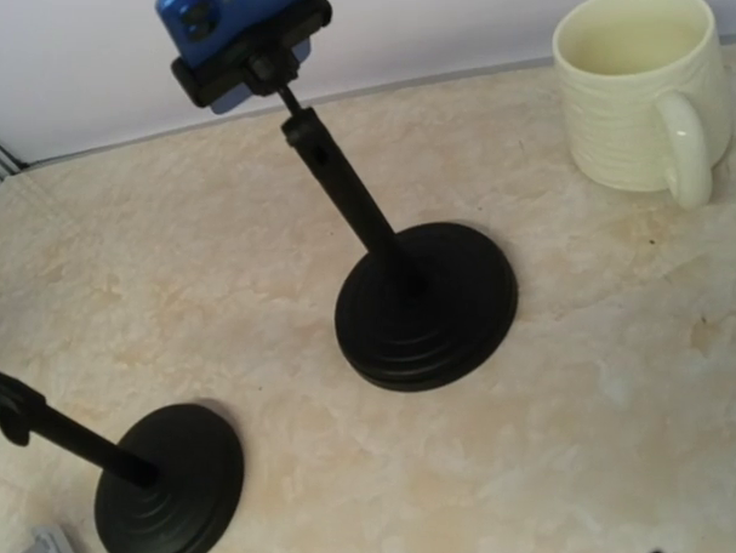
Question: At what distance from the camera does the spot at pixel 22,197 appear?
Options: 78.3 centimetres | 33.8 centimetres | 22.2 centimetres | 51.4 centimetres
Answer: 78.3 centimetres

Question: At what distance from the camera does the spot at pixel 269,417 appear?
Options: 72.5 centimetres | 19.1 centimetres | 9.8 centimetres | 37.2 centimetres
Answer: 37.2 centimetres

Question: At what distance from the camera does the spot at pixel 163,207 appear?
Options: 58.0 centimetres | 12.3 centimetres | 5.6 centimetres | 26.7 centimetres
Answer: 58.0 centimetres

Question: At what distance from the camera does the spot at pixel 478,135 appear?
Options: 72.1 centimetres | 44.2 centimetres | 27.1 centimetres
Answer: 44.2 centimetres

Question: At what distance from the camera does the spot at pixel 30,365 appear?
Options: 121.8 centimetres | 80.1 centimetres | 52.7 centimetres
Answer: 52.7 centimetres

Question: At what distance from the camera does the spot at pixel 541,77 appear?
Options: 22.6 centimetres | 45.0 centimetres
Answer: 45.0 centimetres

